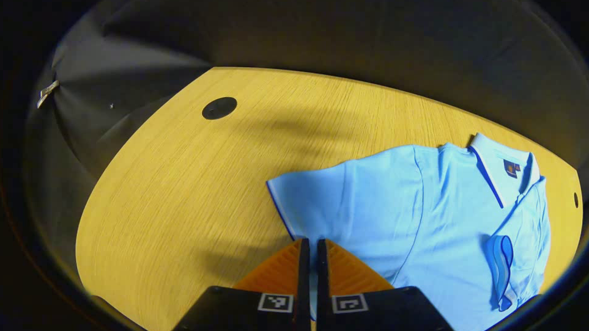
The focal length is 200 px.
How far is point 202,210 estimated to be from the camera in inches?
6.49

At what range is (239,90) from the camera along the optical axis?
0.869 ft

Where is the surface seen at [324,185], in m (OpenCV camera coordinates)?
(0.026, 0.021, 0.172)

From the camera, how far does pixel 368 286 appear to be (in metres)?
0.076

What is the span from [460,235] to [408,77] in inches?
9.34

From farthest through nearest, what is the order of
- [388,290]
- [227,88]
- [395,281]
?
[227,88] → [395,281] → [388,290]

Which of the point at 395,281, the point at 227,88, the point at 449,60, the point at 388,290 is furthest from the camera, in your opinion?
the point at 227,88

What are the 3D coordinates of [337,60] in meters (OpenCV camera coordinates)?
(0.057, -0.168, 0.234)

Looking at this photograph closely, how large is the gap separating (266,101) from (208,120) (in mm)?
82

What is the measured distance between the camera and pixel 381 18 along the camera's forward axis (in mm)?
142

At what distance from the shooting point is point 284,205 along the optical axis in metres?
0.164

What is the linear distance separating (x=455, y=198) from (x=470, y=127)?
0.147 metres

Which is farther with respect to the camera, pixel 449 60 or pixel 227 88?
pixel 227 88

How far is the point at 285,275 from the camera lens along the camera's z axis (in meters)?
0.092

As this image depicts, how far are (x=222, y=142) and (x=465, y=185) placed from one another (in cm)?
28.1

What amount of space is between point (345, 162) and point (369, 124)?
7.0 cm

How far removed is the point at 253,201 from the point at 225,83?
23.0 cm

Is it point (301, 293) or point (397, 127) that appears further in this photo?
point (397, 127)

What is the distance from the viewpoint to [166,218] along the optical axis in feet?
0.527

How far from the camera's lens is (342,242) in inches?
5.64

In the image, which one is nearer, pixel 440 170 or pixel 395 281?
pixel 395 281

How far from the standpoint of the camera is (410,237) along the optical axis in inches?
5.42

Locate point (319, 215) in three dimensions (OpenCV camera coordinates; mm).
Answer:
(20, 48, 157)
